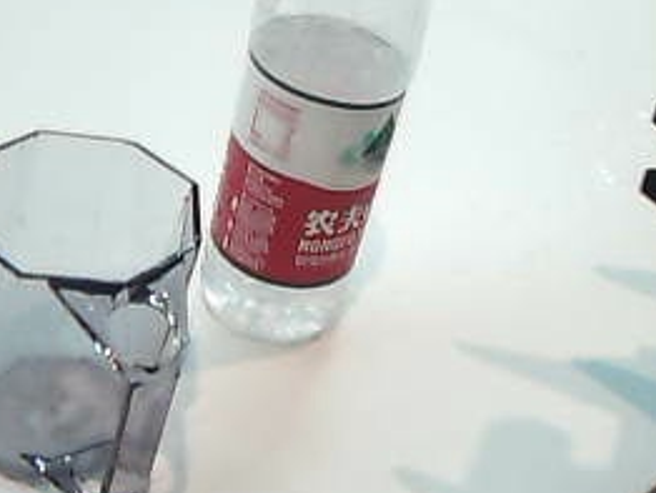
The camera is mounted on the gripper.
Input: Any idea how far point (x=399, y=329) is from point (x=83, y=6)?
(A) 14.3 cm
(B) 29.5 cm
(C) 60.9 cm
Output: B
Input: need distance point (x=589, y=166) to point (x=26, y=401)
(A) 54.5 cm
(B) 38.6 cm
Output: B
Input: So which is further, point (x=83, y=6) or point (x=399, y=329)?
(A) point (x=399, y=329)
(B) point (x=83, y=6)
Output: B
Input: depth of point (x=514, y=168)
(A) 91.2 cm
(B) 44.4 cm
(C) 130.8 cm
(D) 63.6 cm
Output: D
